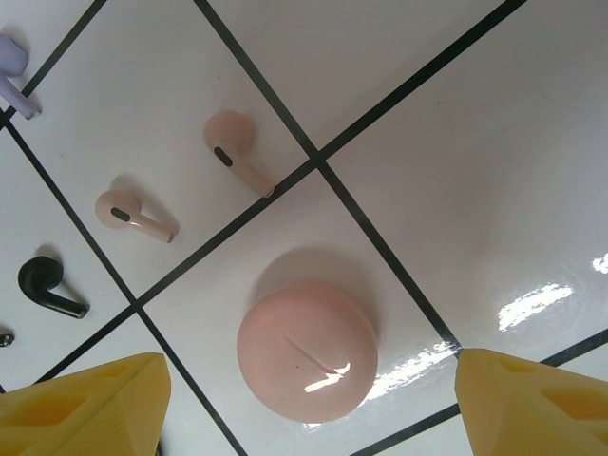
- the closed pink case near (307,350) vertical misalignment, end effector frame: down: 1.2 inches
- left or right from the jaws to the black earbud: left
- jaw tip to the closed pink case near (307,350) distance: 2.0 inches
